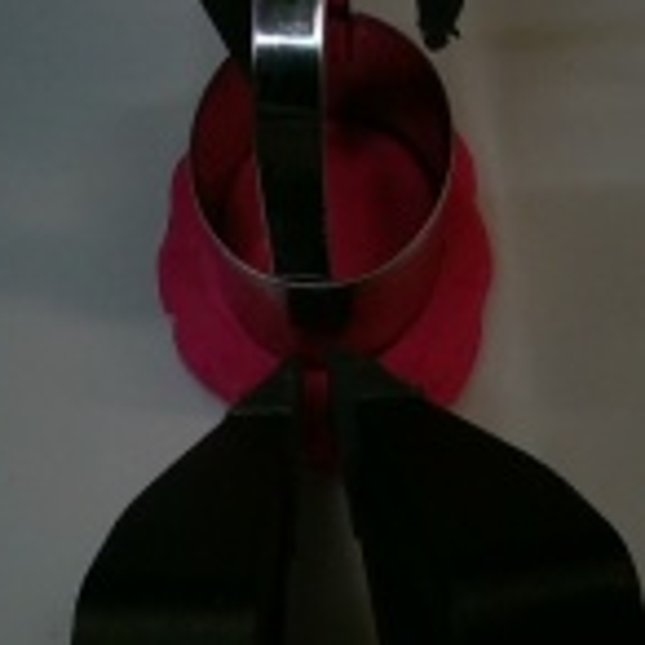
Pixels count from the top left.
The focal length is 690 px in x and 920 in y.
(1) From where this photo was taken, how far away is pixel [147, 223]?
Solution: Roughly 6.9in
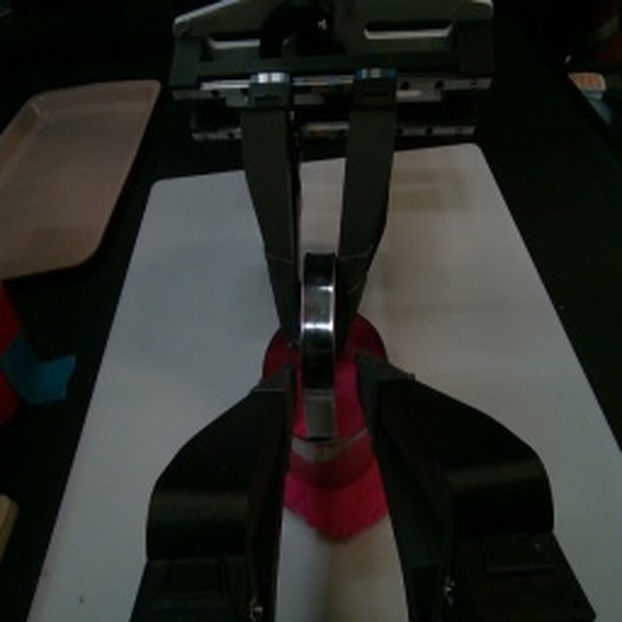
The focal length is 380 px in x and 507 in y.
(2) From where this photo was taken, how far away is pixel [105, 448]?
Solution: Roughly 7.7in
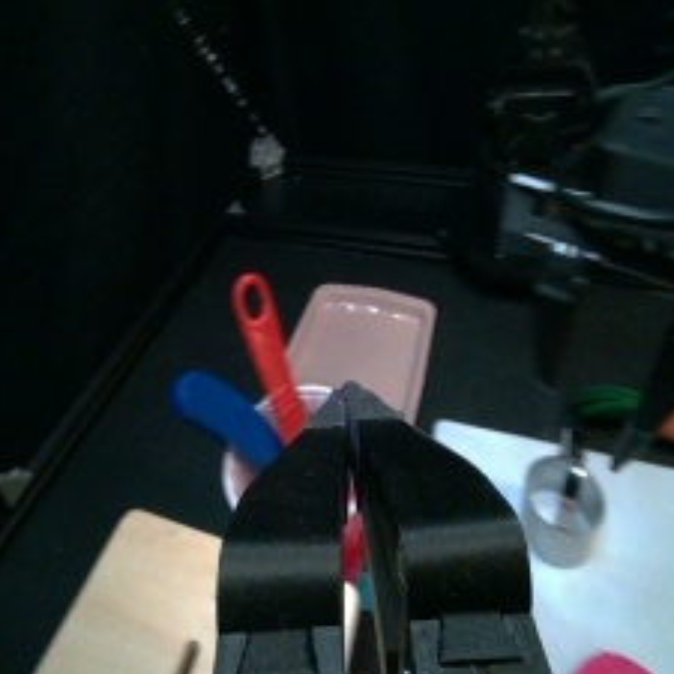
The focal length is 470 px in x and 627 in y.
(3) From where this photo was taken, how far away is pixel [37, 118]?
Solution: Roughly 16.8in
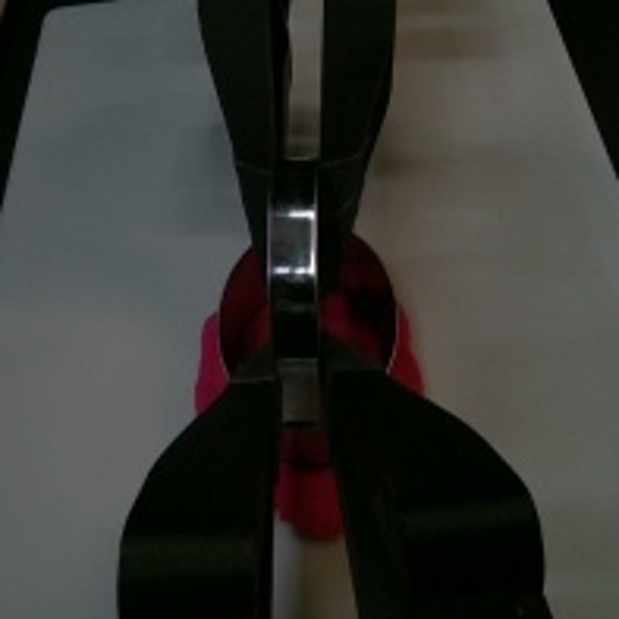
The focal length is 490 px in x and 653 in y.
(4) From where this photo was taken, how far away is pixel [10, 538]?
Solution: Roughly 6.7in
